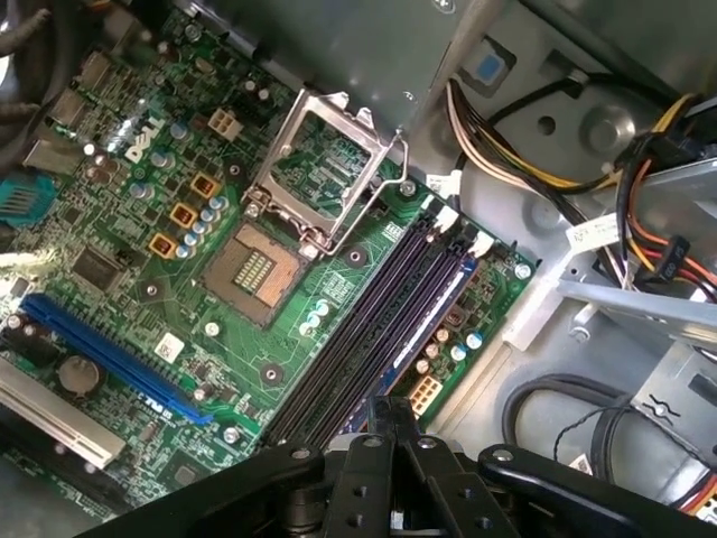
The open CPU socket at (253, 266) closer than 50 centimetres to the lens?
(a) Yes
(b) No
(a)
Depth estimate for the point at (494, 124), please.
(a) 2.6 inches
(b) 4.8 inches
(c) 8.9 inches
(c)
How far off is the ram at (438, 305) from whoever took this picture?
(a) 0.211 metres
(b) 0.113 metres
(a)
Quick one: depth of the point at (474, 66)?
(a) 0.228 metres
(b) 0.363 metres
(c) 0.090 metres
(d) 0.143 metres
(a)
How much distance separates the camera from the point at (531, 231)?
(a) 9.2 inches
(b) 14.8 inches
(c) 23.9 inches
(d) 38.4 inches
(a)
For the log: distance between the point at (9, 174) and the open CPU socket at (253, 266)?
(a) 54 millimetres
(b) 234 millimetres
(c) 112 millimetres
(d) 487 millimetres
(c)
